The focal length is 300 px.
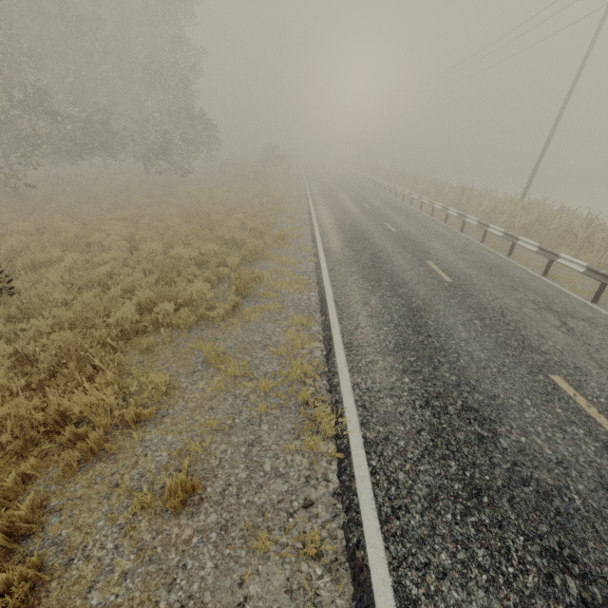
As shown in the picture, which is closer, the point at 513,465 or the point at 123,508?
the point at 123,508

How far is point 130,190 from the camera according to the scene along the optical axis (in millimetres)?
19578

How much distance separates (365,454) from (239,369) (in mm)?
2551

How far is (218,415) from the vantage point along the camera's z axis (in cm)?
441

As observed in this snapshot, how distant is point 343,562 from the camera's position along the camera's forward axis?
9.54 ft

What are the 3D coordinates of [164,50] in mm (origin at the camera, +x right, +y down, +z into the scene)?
(-11395, -20729, 24891)

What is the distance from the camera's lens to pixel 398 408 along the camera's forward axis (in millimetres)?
4465

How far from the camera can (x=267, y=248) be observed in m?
11.5

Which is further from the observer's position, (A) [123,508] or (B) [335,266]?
(B) [335,266]

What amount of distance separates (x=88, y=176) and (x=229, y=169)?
11943 millimetres

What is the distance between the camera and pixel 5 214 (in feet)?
42.0

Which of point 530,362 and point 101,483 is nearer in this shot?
point 101,483

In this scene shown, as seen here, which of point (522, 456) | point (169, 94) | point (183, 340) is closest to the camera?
point (522, 456)

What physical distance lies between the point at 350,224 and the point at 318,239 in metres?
3.21

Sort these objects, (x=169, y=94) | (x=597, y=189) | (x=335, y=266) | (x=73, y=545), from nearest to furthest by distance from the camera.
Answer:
(x=73, y=545) < (x=335, y=266) < (x=169, y=94) < (x=597, y=189)

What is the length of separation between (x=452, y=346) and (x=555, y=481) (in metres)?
2.68

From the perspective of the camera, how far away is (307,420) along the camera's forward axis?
174 inches

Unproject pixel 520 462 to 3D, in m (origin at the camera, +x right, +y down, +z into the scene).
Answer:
(2.66, 1.94, 3.74)

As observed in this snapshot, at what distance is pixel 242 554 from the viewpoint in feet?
9.68

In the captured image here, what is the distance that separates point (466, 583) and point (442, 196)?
23.6 m

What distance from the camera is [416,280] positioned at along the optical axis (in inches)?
347
